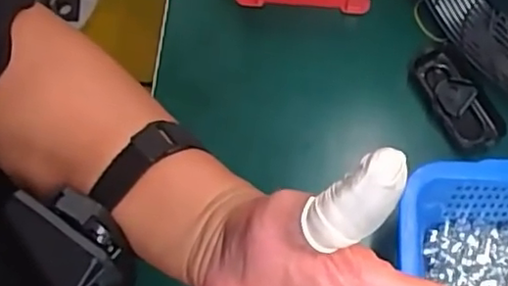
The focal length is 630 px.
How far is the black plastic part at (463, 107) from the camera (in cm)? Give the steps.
Edge pixels: (421, 53), (488, 150)
Physical size ≈ 11.7 cm
Apparent size = sqrt((488 - 421)^2 + (150 - 53)^2) = 118 px
Depth = focal length * physical size / apparent size = 630 * 11.7 / 118 = 62.5 cm
